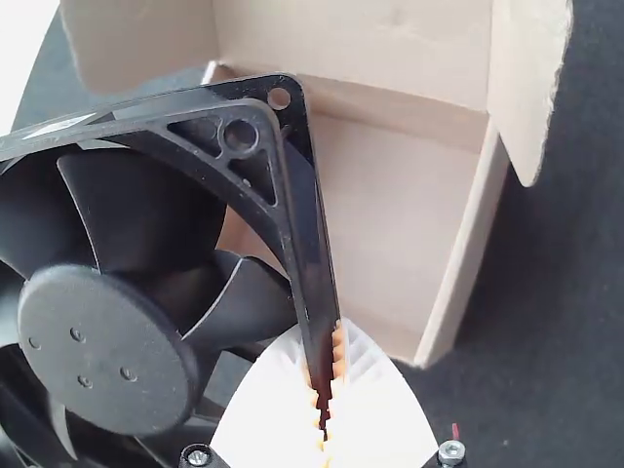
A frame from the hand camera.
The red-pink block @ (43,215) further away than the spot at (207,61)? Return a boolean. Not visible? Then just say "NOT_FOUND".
NOT_FOUND

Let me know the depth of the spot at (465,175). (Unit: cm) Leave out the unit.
32.4

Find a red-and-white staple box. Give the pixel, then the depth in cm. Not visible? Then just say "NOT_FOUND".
NOT_FOUND

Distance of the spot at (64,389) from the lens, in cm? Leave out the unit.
13.9

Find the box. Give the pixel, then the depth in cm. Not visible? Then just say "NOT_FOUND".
(390,224), 34.1 cm

